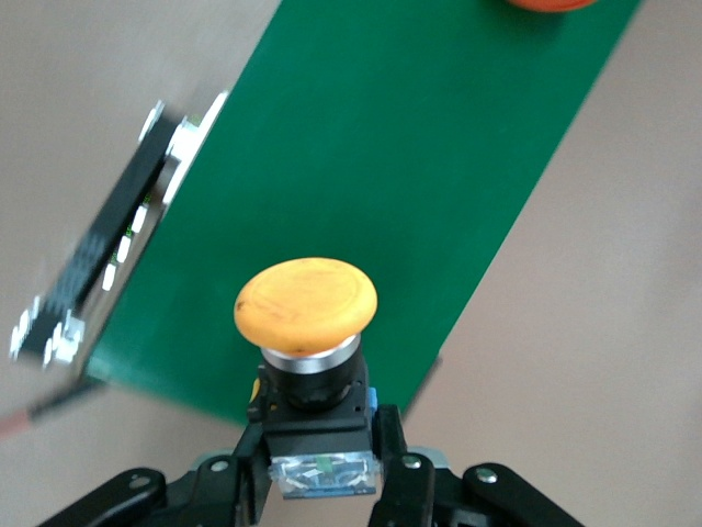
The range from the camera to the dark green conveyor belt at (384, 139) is 8 in.
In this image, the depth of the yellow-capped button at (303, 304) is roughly 4 in.
